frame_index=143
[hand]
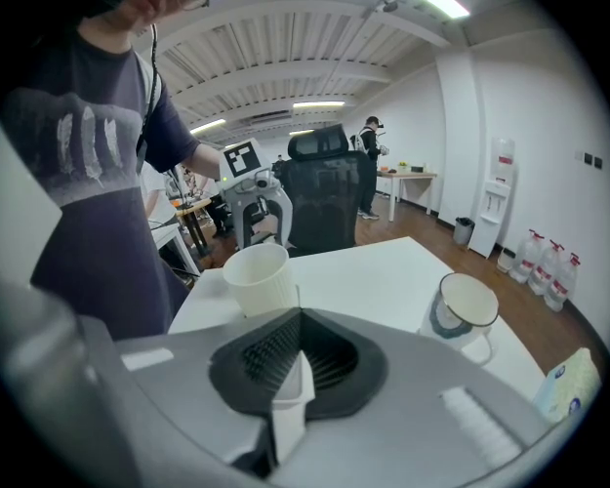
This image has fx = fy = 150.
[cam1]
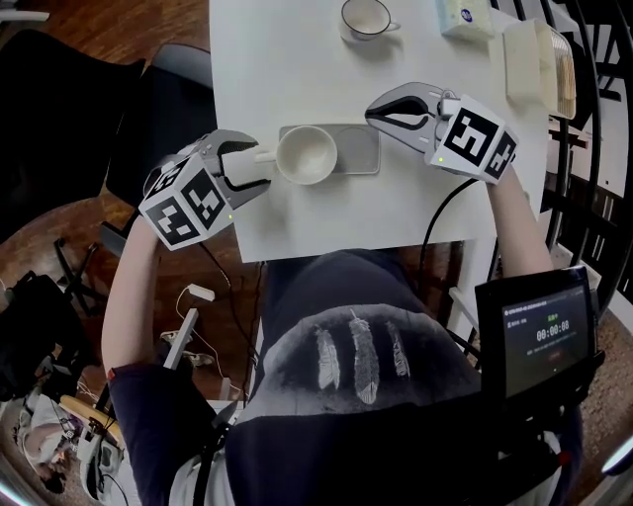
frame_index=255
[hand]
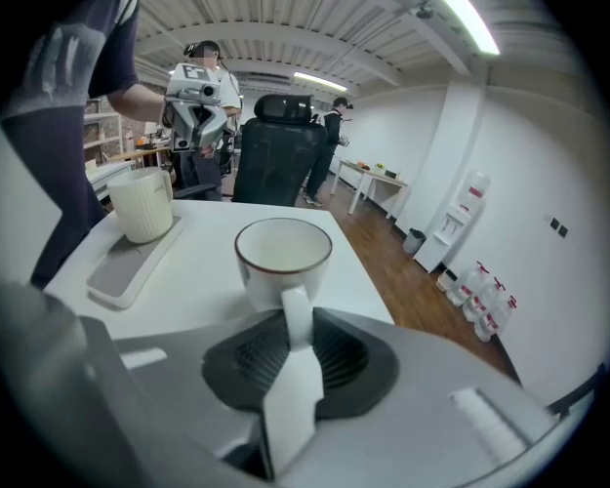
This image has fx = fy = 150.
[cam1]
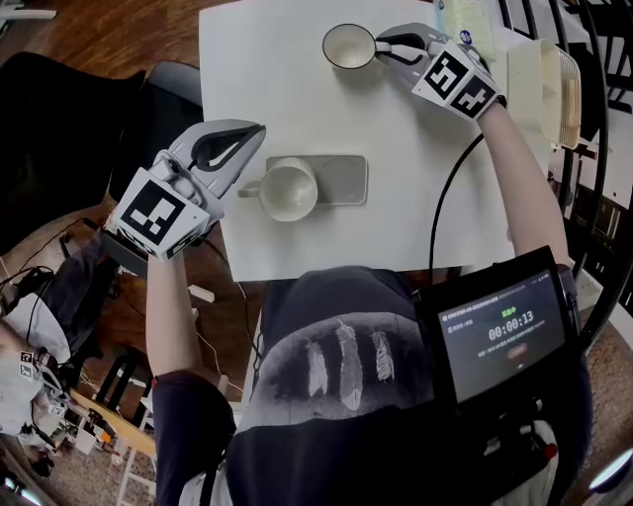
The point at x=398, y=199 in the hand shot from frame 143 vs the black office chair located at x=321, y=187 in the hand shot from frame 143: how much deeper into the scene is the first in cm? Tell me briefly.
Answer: Roughly 215.2 cm.
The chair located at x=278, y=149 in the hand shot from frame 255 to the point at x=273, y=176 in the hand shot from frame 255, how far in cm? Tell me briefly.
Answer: 12.2 cm or so.
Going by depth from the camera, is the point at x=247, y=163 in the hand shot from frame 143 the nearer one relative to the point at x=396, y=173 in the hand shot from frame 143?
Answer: Yes.
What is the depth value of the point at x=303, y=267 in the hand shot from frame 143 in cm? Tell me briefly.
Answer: 32.6 cm from the camera.
